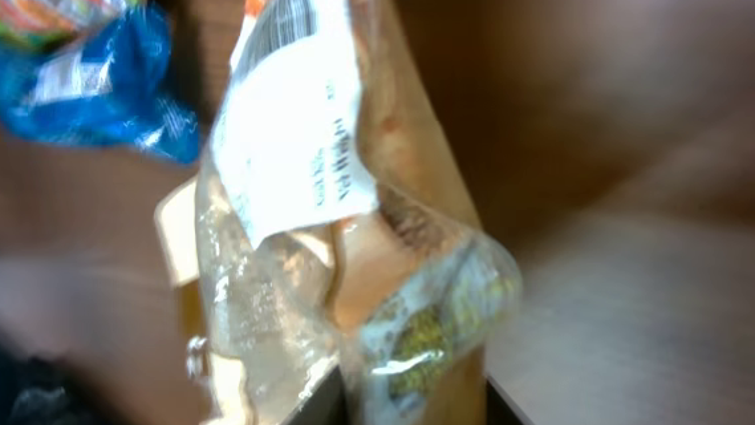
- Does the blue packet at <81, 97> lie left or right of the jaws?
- Left.
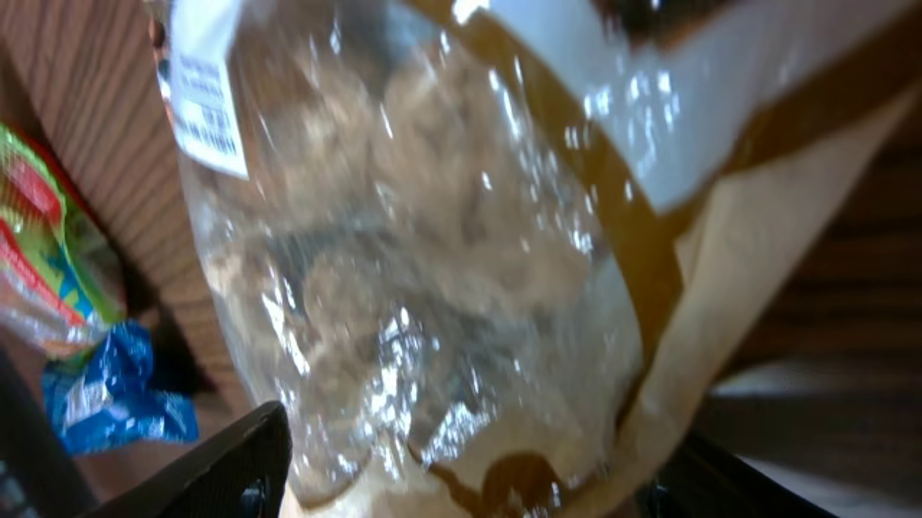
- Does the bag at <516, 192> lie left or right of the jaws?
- Right.
